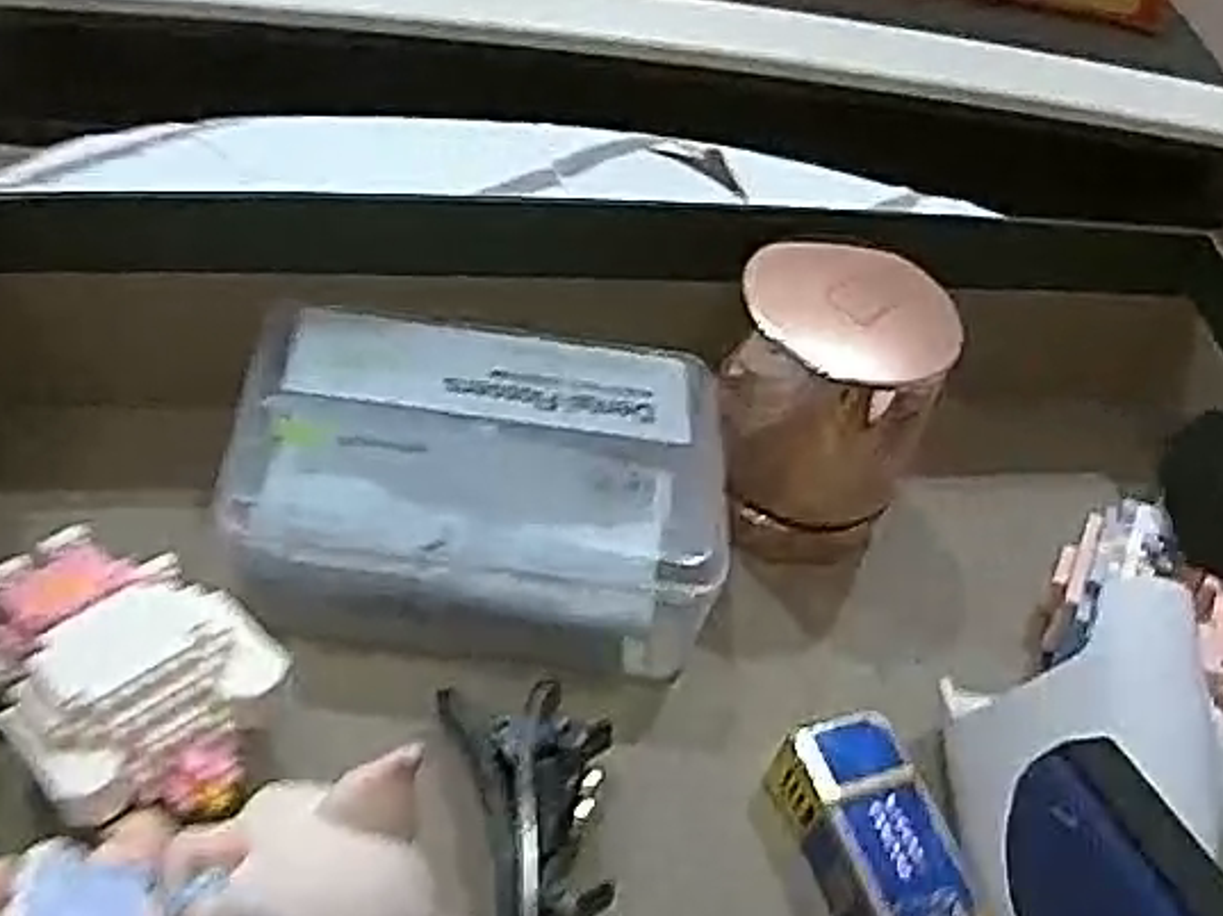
How long is the rose-coloured metallic cup at <848, 354>?
=> 6.4 centimetres
Checking: how far is the rose-coloured metallic cup at <848, 354> from my camera right now?
=> 25.3 centimetres
From this photo, how wide is the rose-coloured metallic cup at <848, 354>?
=> 4.0 centimetres
What's the depth to the black hair clip at <531, 764>?
=> 22.6 centimetres
